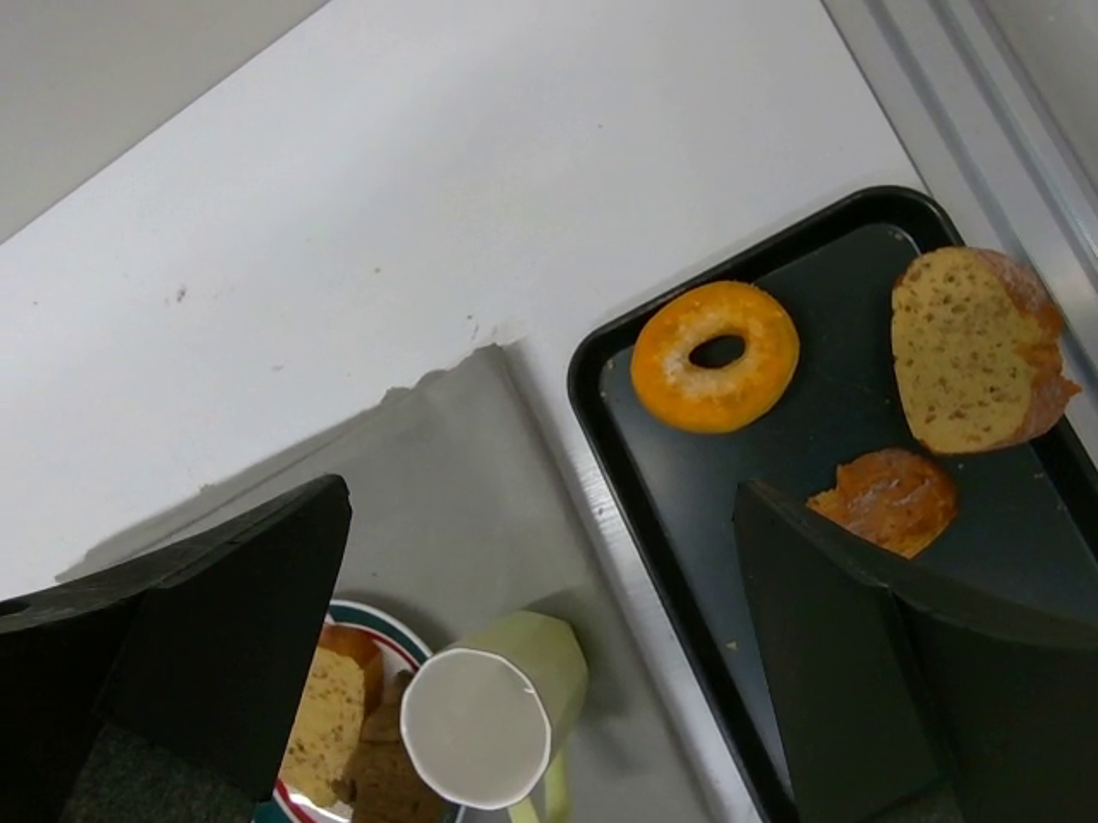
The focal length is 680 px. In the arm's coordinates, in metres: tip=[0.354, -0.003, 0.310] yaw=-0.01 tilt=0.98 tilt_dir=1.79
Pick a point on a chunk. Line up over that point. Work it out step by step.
Chunk: pixel (390, 777)
Going straight down, the gripper lands at: (708, 466)
Error right in the picture ~ -0.193 m
Error up in the picture ~ -0.199 m
Picture right, in the arm's axes = (cos(yaw), sin(yaw)) = (cos(-0.01), sin(-0.01)) = (1.000, -0.010)
Picture up, in the arm's axes = (-sin(yaw), cos(yaw)) = (0.010, 1.000)
Move = error right * picture right + error up * picture up = -0.193 * (1.000, -0.010) + (-0.199) * (0.010, 1.000) = (-0.195, -0.197) m
Goal = tip + move = (0.354, -0.003) + (-0.195, -0.197) = (0.159, -0.200) m
Distance to move = sqrt((-0.195)**2 + (-0.197)**2) = 0.277 m
Already lined up (within 0.02 m)? 0.277 >= 0.02, so no
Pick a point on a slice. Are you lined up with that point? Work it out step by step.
Slice: pixel (328, 722)
Going straight down, the gripper lands at: (708, 466)
Error right in the picture ~ -0.255 m
Error up in the picture ~ -0.180 m
Picture right, in the arm's axes = (cos(yaw), sin(yaw)) = (cos(-0.01), sin(-0.01)) = (1.000, -0.010)
Picture up, in the arm's axes = (-sin(yaw), cos(yaw)) = (0.010, 1.000)
Move = error right * picture right + error up * picture up = -0.255 * (1.000, -0.010) + (-0.180) * (0.010, 1.000) = (-0.257, -0.177) m
Goal = tip + move = (0.354, -0.003) + (-0.257, -0.177) = (0.097, -0.180) m
Distance to move = sqrt((-0.257)**2 + (-0.177)**2) = 0.312 m
Lined up (within 0.02 m)? 0.312 >= 0.02, so no
